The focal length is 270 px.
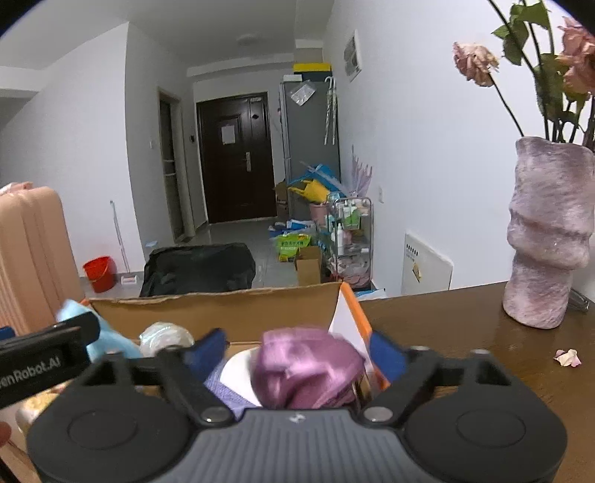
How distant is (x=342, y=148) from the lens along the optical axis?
242.0 centimetres

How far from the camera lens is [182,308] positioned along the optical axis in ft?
0.96

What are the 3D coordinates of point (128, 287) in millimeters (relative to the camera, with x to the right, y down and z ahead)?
(-1684, 192, 2388)

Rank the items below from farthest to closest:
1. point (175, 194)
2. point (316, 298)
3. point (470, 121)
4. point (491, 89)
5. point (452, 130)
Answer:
point (175, 194), point (452, 130), point (470, 121), point (491, 89), point (316, 298)

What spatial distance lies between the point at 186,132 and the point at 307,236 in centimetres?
266.9

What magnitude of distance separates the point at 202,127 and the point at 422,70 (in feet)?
13.21

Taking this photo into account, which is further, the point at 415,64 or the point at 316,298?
the point at 415,64

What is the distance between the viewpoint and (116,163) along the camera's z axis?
203.2cm

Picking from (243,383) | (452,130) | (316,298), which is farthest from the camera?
(452,130)

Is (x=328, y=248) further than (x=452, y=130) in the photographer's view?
Yes

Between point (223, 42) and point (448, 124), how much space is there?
3.51 meters

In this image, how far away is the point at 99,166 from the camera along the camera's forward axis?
2.01 m

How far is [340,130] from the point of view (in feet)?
7.89

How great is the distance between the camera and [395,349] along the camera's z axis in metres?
0.10

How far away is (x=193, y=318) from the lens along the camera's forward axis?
0.30 meters

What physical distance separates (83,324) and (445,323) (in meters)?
0.37

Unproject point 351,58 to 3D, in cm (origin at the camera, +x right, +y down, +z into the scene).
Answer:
(38.3, -151.8, 155.7)

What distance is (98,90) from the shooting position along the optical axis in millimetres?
1716

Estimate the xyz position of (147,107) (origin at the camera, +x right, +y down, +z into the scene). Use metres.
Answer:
(-1.624, -1.734, 2.297)

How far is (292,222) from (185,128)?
241.8cm

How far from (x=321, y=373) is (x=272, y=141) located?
4.51m

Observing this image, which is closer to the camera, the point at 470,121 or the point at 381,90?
the point at 470,121

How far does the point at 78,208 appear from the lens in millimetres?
2118
